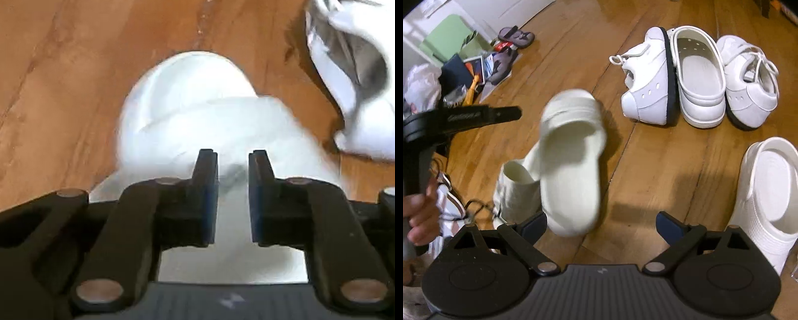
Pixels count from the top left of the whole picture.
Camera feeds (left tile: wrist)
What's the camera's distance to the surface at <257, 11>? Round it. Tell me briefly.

It's about 0.41m away.

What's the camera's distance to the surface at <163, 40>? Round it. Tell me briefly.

It's about 0.39m away.

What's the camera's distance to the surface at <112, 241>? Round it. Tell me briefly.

It's about 0.08m away.

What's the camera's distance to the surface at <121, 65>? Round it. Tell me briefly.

It's about 0.38m away.

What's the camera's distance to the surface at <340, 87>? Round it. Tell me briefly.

It's about 0.36m away.

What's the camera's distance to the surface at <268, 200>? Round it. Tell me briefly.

It's about 0.10m away.

